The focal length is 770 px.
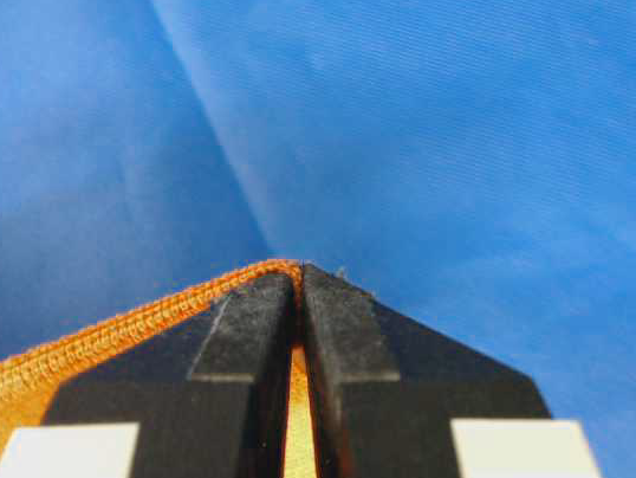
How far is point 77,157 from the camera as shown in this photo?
0.251 meters

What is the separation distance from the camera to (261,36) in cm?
26.5

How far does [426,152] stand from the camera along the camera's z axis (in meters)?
0.259

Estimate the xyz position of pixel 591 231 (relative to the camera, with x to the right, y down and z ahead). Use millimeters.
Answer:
(90, -3, 256)

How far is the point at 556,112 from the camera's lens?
265mm

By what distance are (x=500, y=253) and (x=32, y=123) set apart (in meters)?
0.160

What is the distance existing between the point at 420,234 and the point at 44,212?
12.2cm

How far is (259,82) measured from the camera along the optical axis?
26.1 centimetres

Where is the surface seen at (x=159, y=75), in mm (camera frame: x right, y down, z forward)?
(-54, -55, 259)

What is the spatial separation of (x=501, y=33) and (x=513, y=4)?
1.2 centimetres

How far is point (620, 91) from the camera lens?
0.269 metres

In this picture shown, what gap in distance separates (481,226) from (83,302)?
0.131 m

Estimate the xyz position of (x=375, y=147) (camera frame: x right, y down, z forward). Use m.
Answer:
(0.019, -0.031, 0.258)

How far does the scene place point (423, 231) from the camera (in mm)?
252

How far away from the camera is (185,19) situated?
10.41 inches

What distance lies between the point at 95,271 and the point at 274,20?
10.5 cm

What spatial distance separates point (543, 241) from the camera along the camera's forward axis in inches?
10.01

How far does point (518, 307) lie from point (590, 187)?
0.160ft
